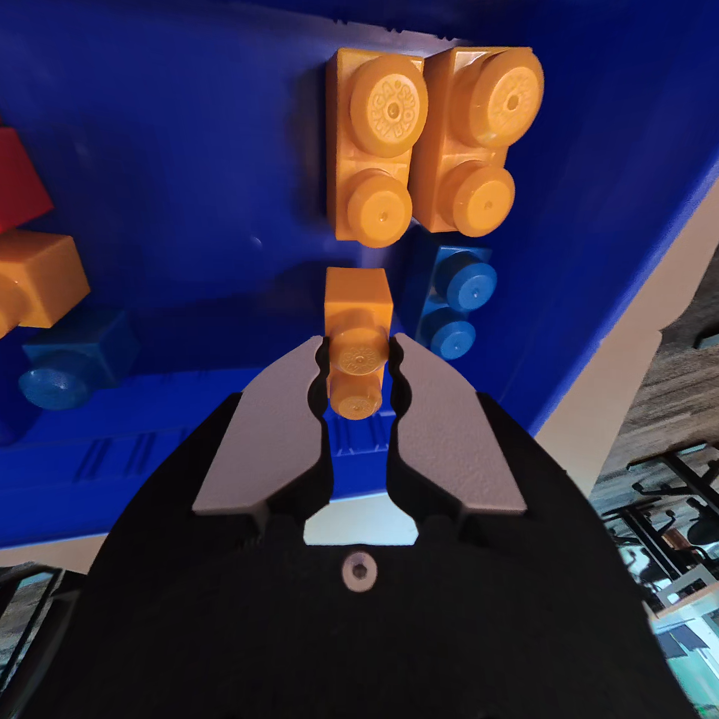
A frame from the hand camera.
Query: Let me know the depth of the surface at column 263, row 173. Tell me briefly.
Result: The camera is 151 mm from the surface at column 263, row 173.
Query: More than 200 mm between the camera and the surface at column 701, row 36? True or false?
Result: False
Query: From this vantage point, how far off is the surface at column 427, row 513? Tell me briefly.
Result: Depth: 70 mm.
